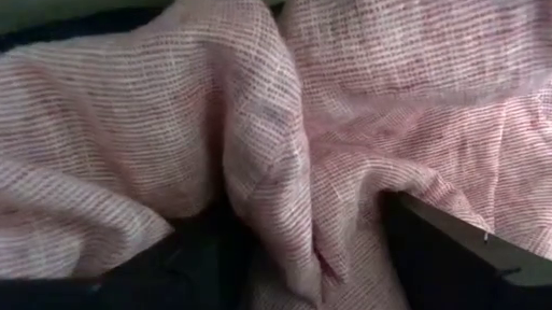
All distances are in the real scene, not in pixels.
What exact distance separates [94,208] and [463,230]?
0.08m

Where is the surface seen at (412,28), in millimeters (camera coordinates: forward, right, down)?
(74, 30, -27)

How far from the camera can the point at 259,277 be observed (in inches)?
3.72

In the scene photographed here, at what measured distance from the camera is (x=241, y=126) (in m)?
0.07

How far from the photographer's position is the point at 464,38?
74 mm

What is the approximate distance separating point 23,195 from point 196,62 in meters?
0.04

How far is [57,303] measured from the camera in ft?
0.12

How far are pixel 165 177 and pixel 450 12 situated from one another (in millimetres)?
73

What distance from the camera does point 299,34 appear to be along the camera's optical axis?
0.08m

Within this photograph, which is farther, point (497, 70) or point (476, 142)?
point (476, 142)

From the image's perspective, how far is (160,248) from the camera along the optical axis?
0.229 feet

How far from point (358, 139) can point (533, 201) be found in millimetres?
62

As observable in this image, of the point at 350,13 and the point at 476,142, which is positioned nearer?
the point at 350,13

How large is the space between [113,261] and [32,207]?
19mm

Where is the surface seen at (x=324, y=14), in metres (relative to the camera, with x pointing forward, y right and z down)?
(0.077, 0.011, -0.031)

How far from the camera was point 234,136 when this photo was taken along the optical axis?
0.245ft

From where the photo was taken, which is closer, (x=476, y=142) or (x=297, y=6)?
(x=297, y=6)

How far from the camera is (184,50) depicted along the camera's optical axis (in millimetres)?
73

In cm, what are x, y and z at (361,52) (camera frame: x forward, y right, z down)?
(7.6, 1.9, -2.2)

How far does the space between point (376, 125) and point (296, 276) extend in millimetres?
47

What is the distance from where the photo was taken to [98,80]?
0.247 feet
